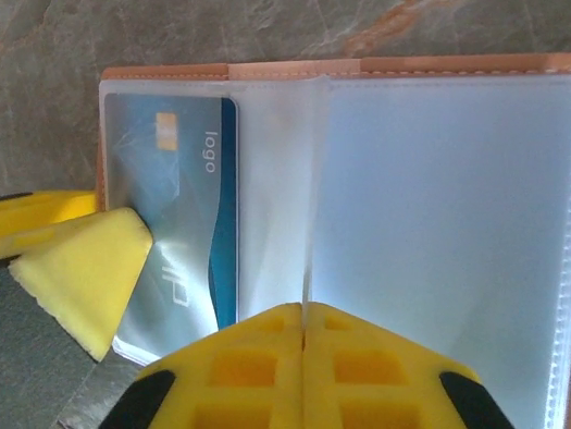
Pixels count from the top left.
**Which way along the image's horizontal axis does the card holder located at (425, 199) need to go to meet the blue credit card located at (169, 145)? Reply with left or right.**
left

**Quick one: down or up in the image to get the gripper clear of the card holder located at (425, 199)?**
down

